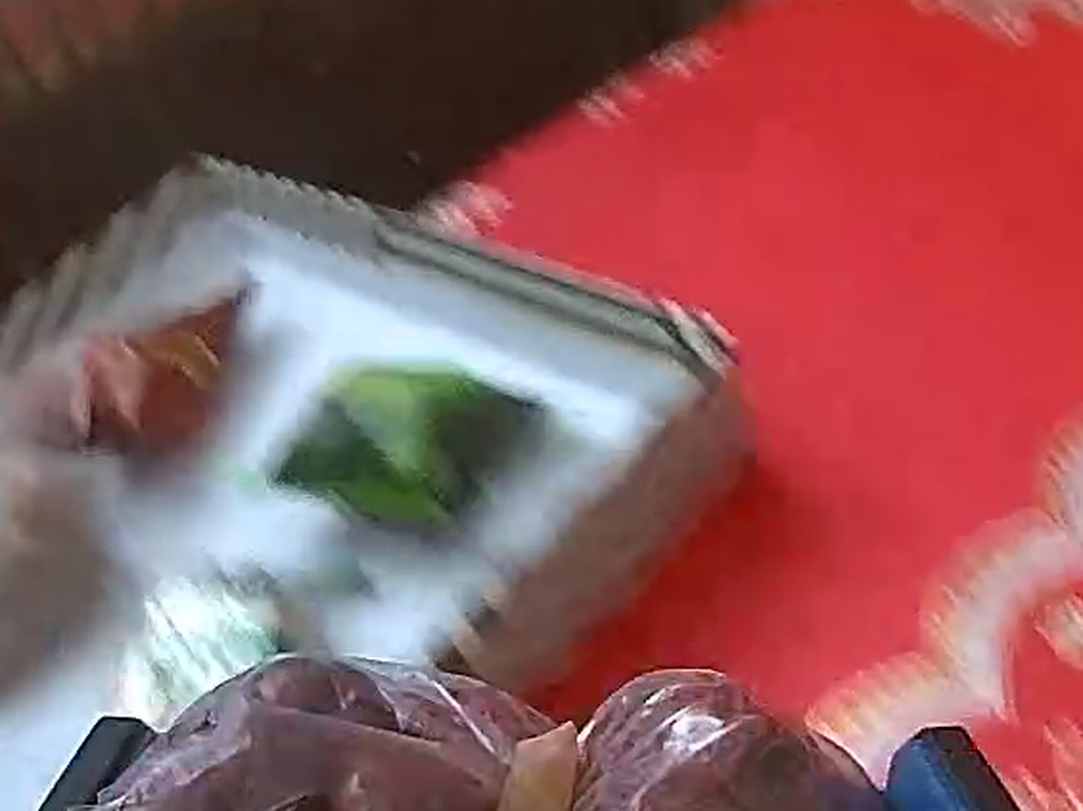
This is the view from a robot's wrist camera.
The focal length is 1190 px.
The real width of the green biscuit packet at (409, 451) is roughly 45 mm.
